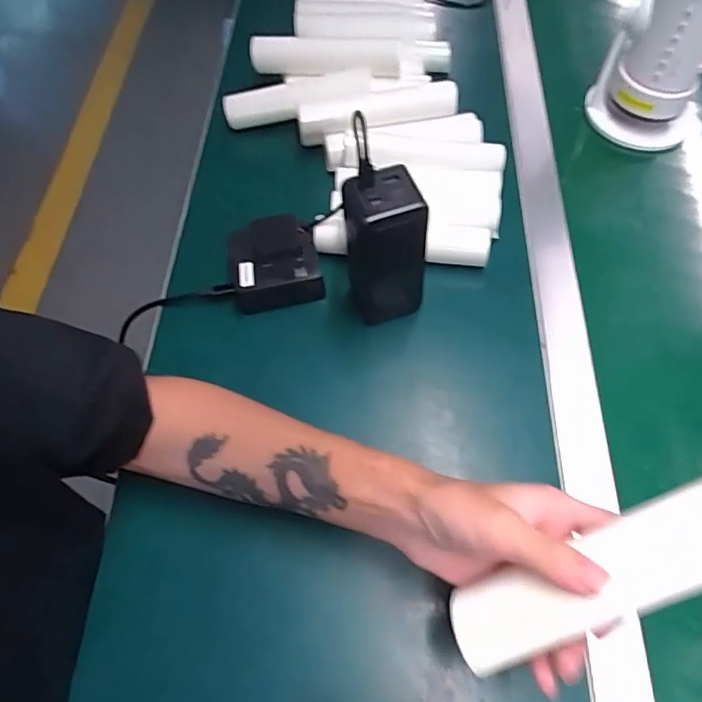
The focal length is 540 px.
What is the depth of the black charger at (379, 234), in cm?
44.9
